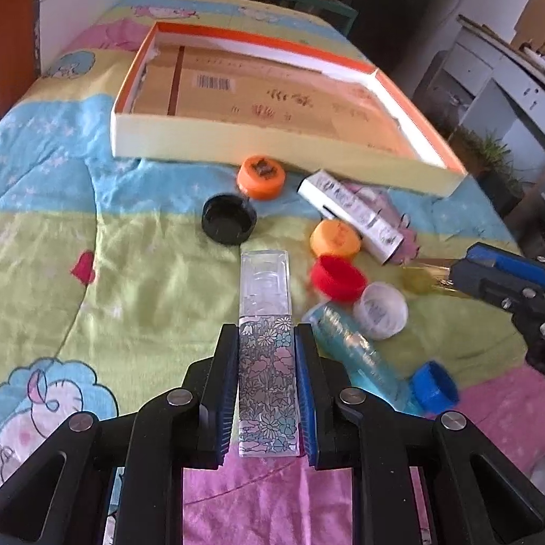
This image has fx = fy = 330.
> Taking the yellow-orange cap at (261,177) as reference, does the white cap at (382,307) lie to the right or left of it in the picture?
Right
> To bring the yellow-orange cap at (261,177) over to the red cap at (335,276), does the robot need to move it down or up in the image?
Down
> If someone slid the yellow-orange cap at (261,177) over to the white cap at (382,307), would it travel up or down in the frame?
Down
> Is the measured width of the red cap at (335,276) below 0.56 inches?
No
